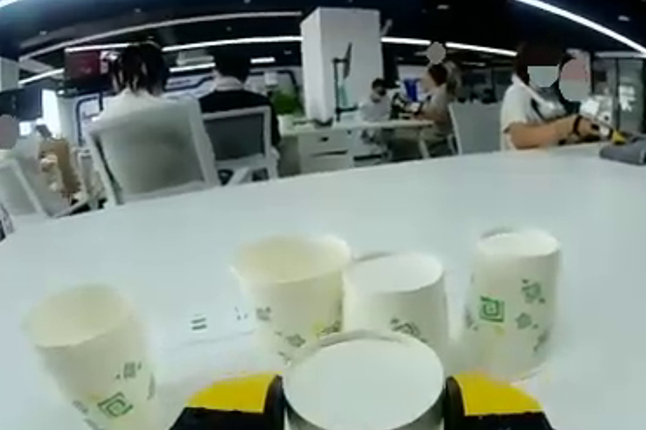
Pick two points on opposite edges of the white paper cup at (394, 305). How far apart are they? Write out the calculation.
Real span ≈ 5.0 cm
Edges: (345, 305), (446, 305)
Span in the image = 446 - 345 = 101 px
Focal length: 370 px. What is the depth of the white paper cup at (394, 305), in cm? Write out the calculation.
Distance = focal length · real span / span in the image = 370 · 5.0 / 101 = 18.3 cm
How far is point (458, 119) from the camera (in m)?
1.613
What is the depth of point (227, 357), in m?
0.243
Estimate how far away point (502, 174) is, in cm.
82.0
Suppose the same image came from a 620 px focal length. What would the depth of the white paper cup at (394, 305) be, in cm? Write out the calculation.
Distance = focal length · real span / span in the image = 620 · 5.0 / 101 = 30.7 cm
